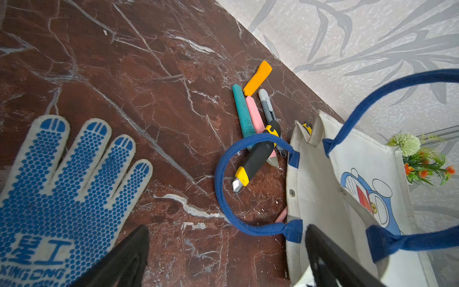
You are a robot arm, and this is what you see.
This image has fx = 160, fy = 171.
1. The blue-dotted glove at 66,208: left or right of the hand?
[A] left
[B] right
A
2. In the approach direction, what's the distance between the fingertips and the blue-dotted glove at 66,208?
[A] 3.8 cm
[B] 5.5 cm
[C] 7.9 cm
B
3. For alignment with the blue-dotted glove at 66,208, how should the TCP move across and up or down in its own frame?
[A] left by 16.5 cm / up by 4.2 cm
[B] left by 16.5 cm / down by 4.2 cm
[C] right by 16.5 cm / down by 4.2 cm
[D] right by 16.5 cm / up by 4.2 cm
B
